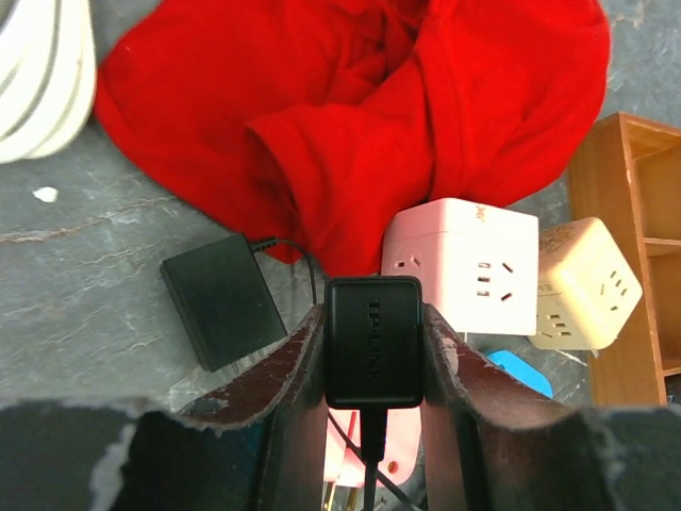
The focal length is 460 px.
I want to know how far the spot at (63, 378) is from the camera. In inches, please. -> 7.3 in
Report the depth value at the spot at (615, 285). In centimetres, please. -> 24.4 cm
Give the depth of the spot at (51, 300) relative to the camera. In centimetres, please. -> 18.8 cm
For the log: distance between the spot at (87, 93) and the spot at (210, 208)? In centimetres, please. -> 6.3 cm
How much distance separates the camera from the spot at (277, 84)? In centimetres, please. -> 23.6 cm
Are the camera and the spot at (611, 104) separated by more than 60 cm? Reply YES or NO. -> NO
